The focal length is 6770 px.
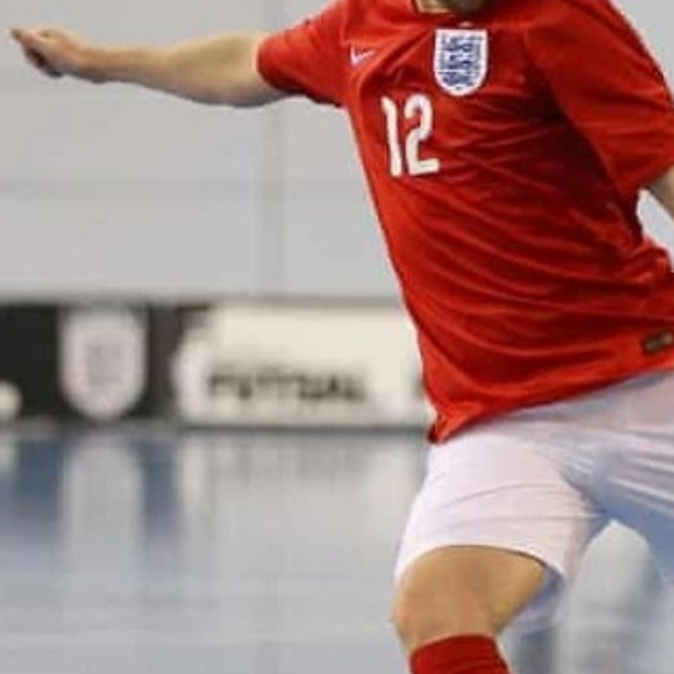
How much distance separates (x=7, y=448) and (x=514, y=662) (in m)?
15.1

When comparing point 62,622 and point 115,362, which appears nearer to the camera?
point 62,622

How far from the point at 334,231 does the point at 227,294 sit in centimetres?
65

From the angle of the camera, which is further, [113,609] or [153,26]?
[153,26]

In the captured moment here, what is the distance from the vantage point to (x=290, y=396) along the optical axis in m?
32.1

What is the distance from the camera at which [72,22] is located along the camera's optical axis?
113 ft

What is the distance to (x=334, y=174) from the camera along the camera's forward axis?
34480 mm

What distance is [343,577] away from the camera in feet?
60.9

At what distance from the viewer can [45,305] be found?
3261 cm

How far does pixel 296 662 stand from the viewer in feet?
48.7

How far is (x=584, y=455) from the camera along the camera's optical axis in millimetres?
8341

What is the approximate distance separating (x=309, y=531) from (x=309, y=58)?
497 inches

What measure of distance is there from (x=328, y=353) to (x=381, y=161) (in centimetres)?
2387

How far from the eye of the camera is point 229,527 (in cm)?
2163

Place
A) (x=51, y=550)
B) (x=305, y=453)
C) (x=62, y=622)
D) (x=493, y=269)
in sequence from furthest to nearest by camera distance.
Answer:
(x=305, y=453) > (x=51, y=550) > (x=62, y=622) > (x=493, y=269)

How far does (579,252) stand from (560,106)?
25 centimetres

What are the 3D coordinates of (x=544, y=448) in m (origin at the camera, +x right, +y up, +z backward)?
(0.25, -0.14, -8.32)

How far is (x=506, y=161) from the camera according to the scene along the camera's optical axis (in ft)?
27.2

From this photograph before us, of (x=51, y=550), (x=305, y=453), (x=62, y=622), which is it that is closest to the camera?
(x=62, y=622)

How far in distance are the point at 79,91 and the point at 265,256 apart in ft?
4.18

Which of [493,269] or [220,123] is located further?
[220,123]

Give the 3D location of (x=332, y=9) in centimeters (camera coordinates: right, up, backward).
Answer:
(-1, 43, -883)

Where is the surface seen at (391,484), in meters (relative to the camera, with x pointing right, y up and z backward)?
(0.21, -0.56, -25.61)
